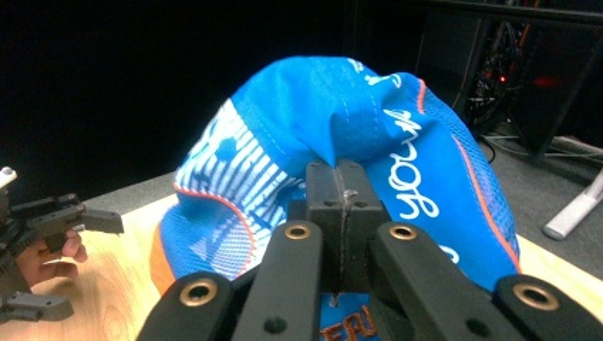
How far off is the point at (x=169, y=91) from the point at (x=538, y=198)? Answer in centimeters. Return JSON. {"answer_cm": 164}
How much distance separates the camera from the point at (x=534, y=155)? Answer in centimeters. Return JSON. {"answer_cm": 142}
Of the point at (x=61, y=51) and the point at (x=332, y=39), which lies nearer to the camera? Return JSON. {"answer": "point at (x=61, y=51)"}
Give me the range from the camera to the point at (x=169, y=91). Answer in centimeters. Return JSON. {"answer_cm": 115}
How much is the distance from the point at (x=226, y=93) to the point at (x=332, y=39)? Answer in centimeters. Return JSON. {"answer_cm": 54}
How far is it from the point at (x=61, y=51) over to the point at (x=534, y=155)? Answer in centimeters. Return JSON. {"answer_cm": 189}
